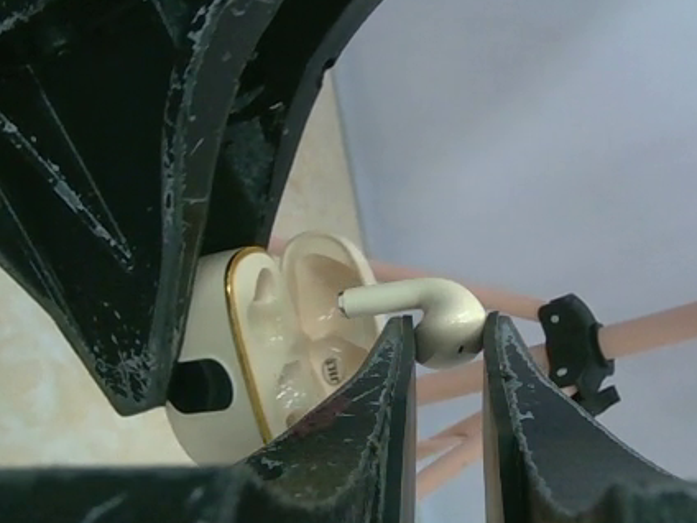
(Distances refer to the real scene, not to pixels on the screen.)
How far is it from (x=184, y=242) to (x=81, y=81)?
36 millimetres

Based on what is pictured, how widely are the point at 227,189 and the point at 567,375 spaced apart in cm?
26.7

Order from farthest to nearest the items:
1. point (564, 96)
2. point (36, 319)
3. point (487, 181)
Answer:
point (487, 181) → point (564, 96) → point (36, 319)

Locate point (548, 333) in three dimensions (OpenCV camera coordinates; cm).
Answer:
(11.5, 4.1, 39.9)

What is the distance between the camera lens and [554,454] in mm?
77

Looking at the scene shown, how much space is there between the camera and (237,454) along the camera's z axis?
0.165 m

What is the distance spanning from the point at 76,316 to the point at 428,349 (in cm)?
7.7

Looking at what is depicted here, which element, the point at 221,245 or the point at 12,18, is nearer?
the point at 12,18

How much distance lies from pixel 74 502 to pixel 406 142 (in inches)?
29.59

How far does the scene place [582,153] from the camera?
653mm

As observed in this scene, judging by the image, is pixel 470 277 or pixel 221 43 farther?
pixel 470 277

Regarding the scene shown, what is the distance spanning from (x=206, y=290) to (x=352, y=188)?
24.53 inches

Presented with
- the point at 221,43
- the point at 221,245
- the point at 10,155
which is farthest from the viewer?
the point at 221,245

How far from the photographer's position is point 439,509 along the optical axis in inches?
27.93

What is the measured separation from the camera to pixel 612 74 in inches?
25.20

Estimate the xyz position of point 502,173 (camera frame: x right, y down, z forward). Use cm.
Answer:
(15.5, -8.9, 70.1)

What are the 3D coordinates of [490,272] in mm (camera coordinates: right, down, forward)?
(143, 11, 702)

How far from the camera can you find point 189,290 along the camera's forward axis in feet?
0.516

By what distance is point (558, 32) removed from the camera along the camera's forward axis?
26.55 inches

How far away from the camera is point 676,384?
1.938ft

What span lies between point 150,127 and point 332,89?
2.246ft

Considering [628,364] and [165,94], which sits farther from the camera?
[628,364]

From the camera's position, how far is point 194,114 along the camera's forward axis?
0.132m
